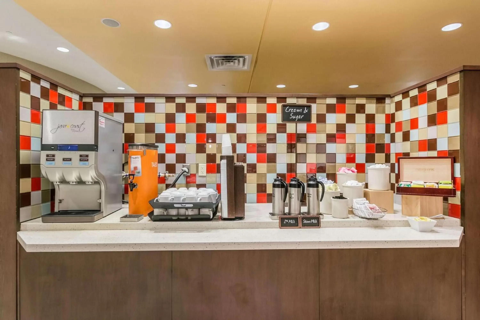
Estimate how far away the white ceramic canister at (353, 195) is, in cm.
169.2
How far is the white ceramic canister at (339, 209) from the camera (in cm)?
154.5
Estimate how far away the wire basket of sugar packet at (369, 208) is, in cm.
148.9
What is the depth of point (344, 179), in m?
1.855
